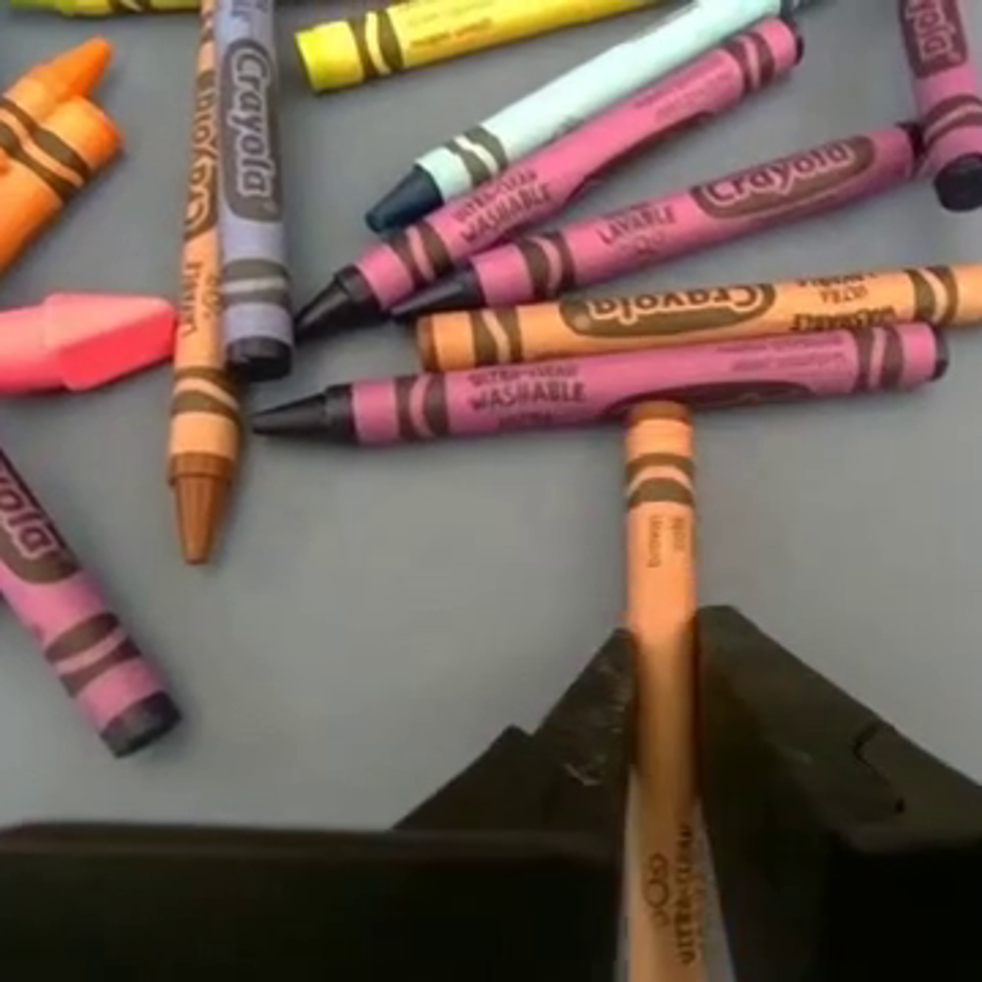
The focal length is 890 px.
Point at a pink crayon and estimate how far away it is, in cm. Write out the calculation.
Pixel: (822, 178)
Edges: (393, 313), (916, 149)
Apparent size = sqrt((916 - 393)^2 + (313 - 149)^2) = 548 px
True size ≈ 7.9 cm
Depth = focal length * true size / apparent size = 890 * 7.9 / 548 = 12.8 cm
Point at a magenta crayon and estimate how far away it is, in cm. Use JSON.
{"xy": [94, 656], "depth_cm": 10.0}
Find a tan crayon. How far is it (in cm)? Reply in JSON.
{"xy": [942, 295], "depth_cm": 11.8}
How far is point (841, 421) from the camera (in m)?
0.119
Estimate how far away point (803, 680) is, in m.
0.084
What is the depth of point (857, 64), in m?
0.138
